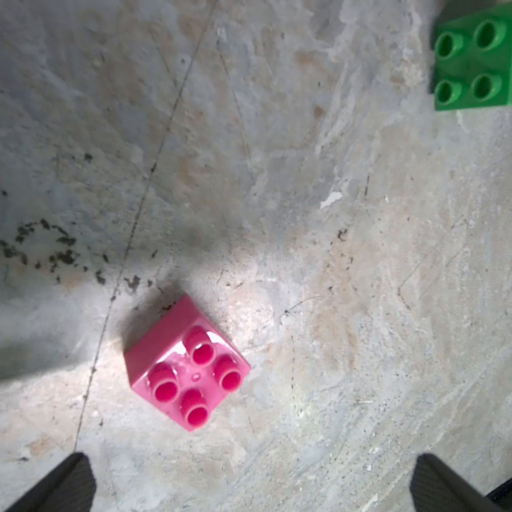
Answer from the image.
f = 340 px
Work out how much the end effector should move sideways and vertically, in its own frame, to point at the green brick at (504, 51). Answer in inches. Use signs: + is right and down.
3.7, -3.9
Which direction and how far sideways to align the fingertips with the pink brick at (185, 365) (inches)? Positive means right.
-0.9
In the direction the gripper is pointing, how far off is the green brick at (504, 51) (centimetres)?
8.3
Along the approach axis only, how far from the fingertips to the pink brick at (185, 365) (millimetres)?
28
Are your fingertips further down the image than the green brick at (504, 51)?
yes
